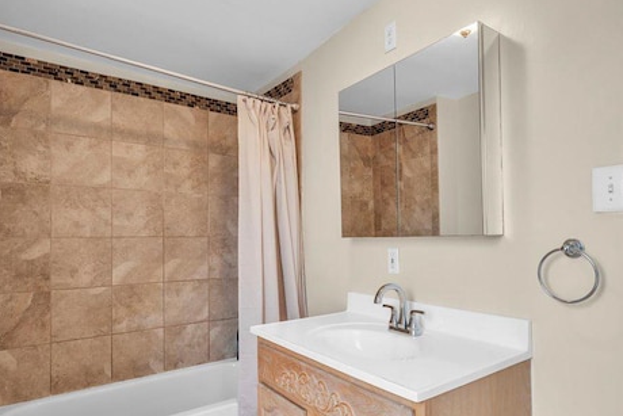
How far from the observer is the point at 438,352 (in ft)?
3.91

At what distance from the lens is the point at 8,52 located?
2.34m

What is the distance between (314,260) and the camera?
2256 millimetres

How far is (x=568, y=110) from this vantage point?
44.5 inches

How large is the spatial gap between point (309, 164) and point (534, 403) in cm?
161

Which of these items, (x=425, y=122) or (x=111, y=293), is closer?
(x=425, y=122)

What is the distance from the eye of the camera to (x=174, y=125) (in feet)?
9.07

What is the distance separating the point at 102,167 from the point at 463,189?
2099 mm

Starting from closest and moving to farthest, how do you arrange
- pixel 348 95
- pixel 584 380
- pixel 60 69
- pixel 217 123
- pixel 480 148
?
pixel 584 380
pixel 480 148
pixel 348 95
pixel 60 69
pixel 217 123

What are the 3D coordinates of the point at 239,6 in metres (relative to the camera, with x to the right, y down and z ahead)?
(-0.32, -0.91, 1.95)

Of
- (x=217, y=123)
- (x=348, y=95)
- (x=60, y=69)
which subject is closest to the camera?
(x=348, y=95)

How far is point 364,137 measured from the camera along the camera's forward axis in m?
1.87

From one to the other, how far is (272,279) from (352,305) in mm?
560

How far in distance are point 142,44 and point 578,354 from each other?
246cm

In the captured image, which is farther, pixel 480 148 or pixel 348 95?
pixel 348 95

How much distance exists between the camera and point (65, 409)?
7.24 feet

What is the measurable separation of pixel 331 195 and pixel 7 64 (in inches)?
72.7

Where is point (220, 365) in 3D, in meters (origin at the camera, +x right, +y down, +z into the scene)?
(-0.60, 1.05, 2.68)

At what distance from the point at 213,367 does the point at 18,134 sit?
1.73 m

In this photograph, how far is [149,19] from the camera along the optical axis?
2.09 metres

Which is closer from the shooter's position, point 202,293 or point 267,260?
point 267,260

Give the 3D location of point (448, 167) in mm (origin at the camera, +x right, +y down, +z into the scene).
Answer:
(510, -148, 1472)

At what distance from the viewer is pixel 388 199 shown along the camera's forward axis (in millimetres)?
1745
